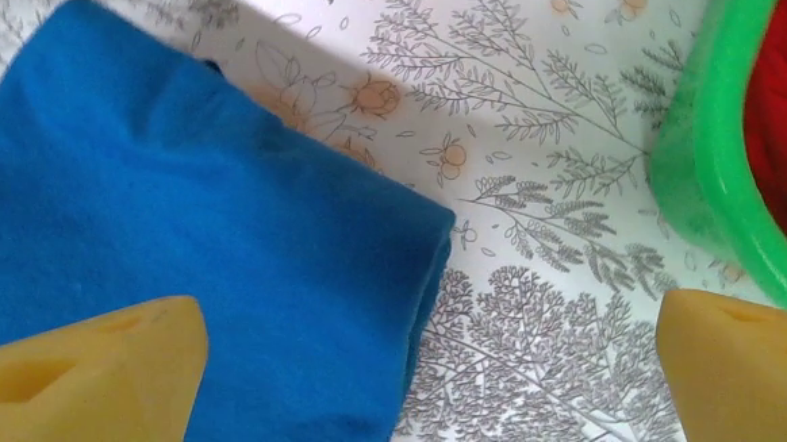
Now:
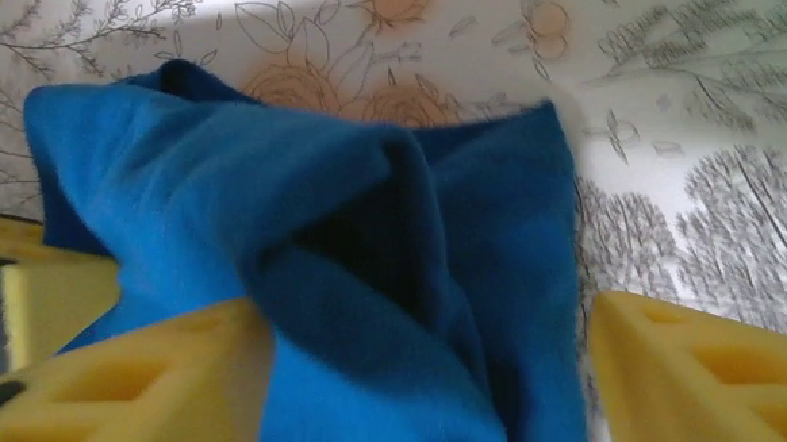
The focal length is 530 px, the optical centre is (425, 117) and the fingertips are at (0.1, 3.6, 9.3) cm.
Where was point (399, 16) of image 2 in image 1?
[370, 109]
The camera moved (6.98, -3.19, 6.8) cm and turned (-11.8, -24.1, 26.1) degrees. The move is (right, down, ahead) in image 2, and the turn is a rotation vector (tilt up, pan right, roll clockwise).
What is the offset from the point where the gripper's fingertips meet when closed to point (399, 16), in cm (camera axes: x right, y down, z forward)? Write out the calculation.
In image 1: (370, 109)
Lens distortion: small
Without the rotation = (370, 109) rotated by (11.8, 24.1, -26.1) degrees = (569, -29)
Parallax in x = 569 - 399 = 170 px
Pixels from centre = 569 - 425 = 144 px
Depth = (focal length · move right - pixels from centre · move ahead) / parallax = (530 · 6.98 - 144 · 6.8) / 170 = (3699.4 - 979.2) / 170 = 2720.2 / 170 = 16.0 cm
Right of the camera = (x - centre x) · depth / focal length = (399 - 425) · 16.0 / 530 = -0.8 cm
Down from the camera = (y - centre y) · depth / focal length = (16 - 117) · 16.0 / 530 = -3.0 cm
Offset = (right, down, depth) - fingertips = (-0.8, -3.0, 16.0) - (0.1, 3.6, 9.3) = (-0.9, -6.6, 6.7) cm
Would closing now pinch that exact spot? no
